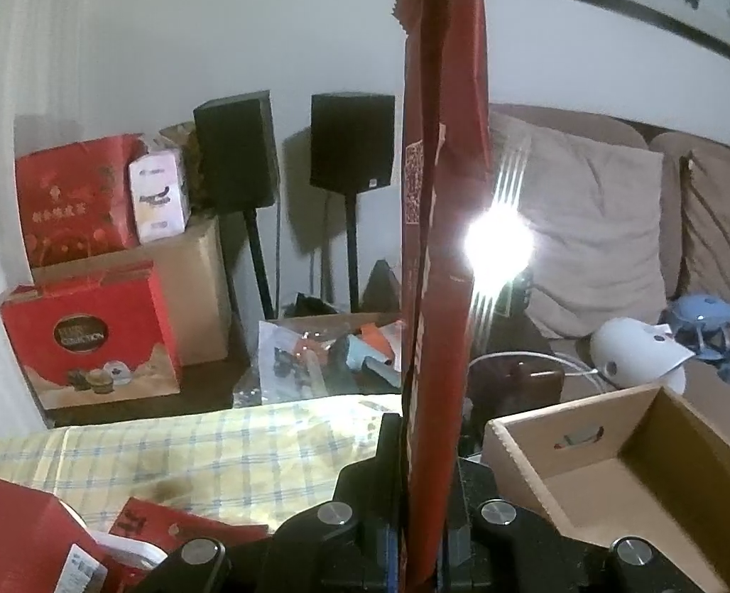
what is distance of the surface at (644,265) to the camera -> About 36.4 inches
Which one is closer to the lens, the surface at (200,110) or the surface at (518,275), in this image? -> The surface at (518,275)
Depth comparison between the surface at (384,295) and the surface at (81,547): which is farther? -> The surface at (384,295)
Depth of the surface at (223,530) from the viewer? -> About 11.4 inches
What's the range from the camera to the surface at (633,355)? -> About 27.6 inches
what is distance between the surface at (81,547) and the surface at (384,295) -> About 37.1 inches
